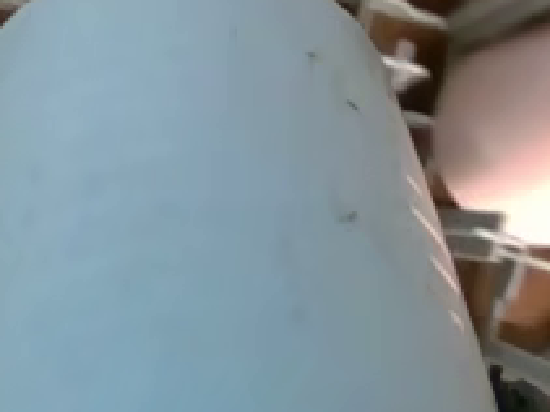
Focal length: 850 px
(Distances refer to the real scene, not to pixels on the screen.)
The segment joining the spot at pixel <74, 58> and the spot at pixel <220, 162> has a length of 0.9 in.
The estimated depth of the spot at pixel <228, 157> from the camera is 3.4 in.
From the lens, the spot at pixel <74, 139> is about 3.5 in away.
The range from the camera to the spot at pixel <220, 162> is 3.4 in.
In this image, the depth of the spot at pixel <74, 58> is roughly 3.8 in.
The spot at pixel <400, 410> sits 3.0 in from the camera.
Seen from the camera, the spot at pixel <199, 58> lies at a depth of 3.7 in.
